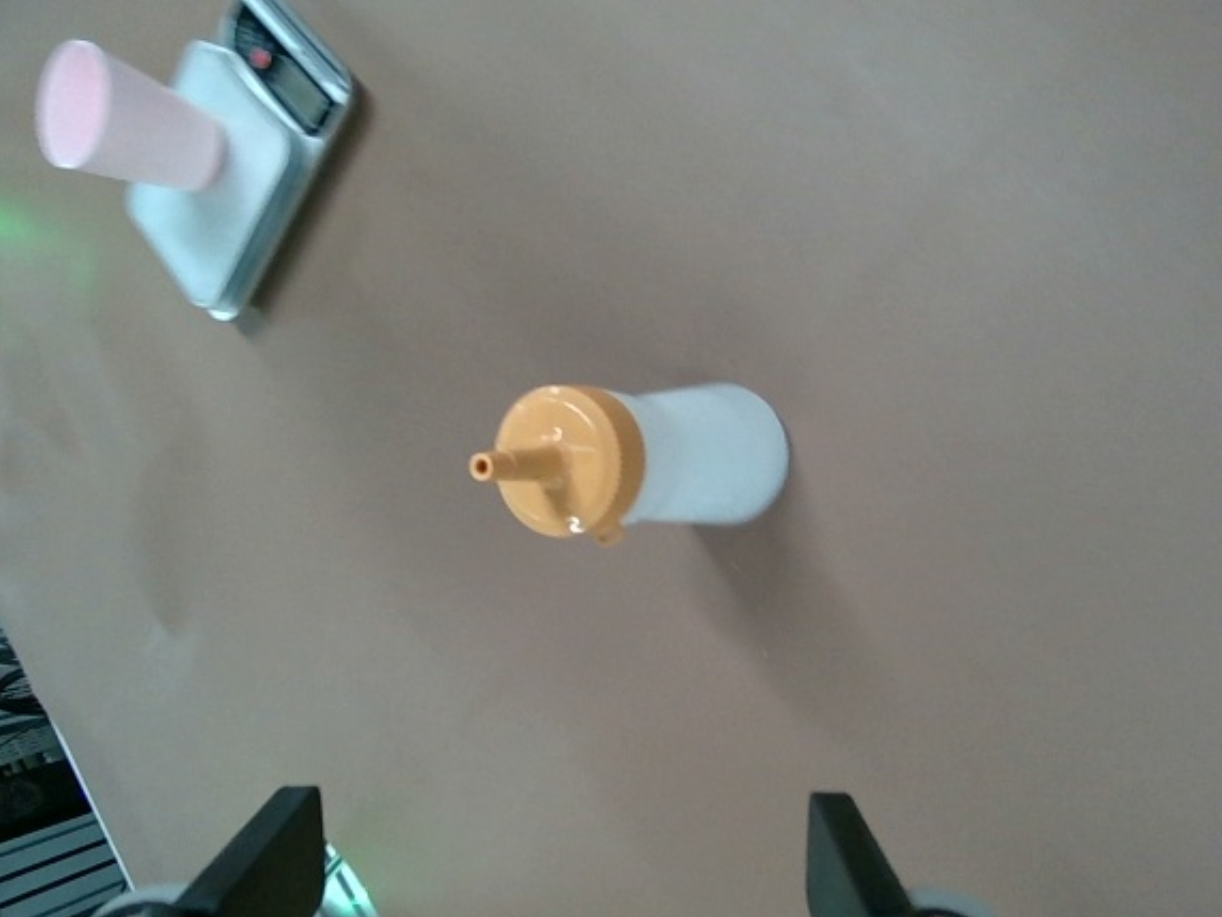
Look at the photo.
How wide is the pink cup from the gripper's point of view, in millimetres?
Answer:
65 mm
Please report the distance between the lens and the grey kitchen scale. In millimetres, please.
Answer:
563 mm
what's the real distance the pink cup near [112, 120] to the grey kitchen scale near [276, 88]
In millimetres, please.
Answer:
110 mm
